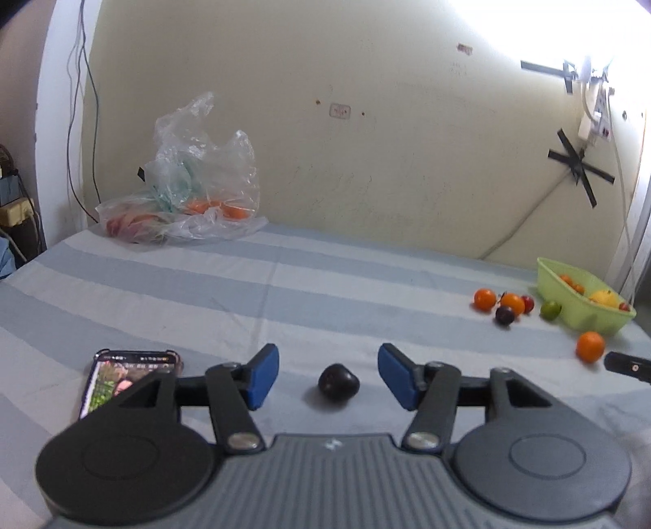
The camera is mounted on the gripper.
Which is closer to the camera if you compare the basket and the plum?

plum

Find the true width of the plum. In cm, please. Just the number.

2.8

